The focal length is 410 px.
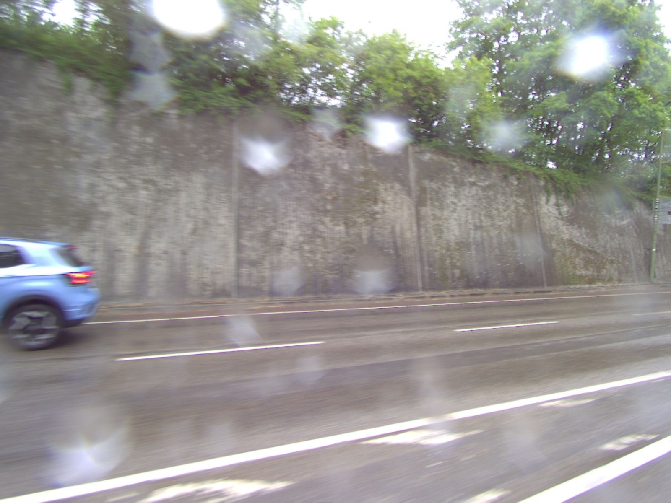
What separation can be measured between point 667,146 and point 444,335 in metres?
24.4

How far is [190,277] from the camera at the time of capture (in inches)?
405

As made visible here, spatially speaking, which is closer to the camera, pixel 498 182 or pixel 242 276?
pixel 242 276

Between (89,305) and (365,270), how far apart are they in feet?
25.8

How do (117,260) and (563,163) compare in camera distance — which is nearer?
(117,260)

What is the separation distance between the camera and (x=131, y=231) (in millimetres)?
9806

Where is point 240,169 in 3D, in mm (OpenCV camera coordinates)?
(-2625, -2174, 11342)

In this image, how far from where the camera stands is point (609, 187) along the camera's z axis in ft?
63.6

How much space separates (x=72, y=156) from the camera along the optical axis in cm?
952

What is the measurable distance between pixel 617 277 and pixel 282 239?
15.5m

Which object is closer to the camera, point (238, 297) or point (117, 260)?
point (117, 260)

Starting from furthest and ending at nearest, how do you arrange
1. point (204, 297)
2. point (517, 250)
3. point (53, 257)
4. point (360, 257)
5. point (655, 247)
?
point (655, 247), point (517, 250), point (360, 257), point (204, 297), point (53, 257)

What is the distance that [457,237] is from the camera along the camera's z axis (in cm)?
1457

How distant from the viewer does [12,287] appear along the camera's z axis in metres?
5.69

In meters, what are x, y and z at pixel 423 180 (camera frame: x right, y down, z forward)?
(3.03, -2.36, 14.32)

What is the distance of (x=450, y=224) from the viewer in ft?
47.5

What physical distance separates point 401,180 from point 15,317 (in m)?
11.0

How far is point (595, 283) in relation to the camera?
1693cm

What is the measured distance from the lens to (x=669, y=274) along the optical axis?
20.3 metres

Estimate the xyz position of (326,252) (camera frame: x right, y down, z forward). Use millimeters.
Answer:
(-258, 27, 12099)

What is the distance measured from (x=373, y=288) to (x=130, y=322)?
6.70 m

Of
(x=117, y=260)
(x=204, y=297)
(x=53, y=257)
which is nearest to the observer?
(x=53, y=257)

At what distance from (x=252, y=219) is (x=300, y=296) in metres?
2.43
